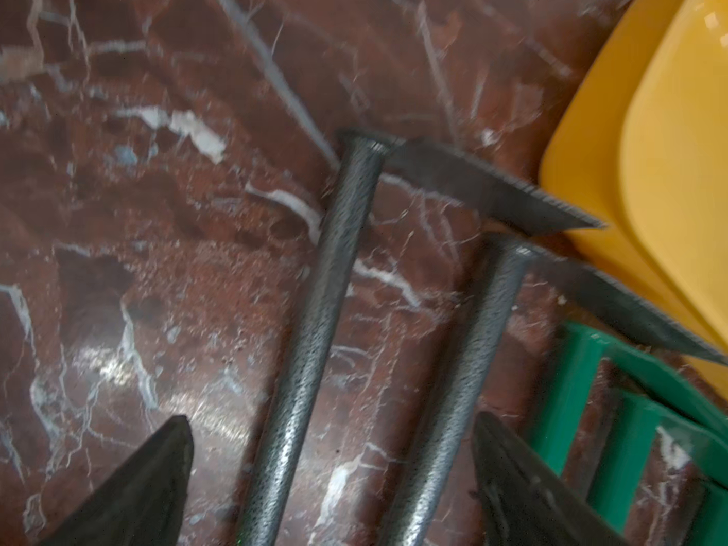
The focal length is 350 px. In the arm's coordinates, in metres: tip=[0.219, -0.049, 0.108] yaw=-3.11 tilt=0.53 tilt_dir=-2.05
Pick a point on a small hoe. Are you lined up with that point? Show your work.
Small hoe: at (321, 302)
Spot straight below the gripper: (280, 327)
Offset right in the image ≈ 0.018 m
Offset up in the image ≈ 0.017 m
Image right, in the arm's axes = (cos(yaw), sin(yaw)) = (cos(-3.11), sin(-3.11)) = (-1.000, -0.032)
Image up, in the arm's axes = (-sin(yaw), cos(yaw)) = (0.032, -1.000)
Move = offset right · image right + offset up · image up = 0.018 · (-1.000, -0.032) + 0.017 · (0.032, -1.000) = (-0.017, -0.018) m
Target = tip + move = (0.219, -0.049) + (-0.017, -0.018) = (0.202, -0.067) m
Distance to move = √((-0.017)² + (-0.018)²) = 0.025 m
Lined up (within 0.02 m)? 0.025 ≥ 0.02, so no
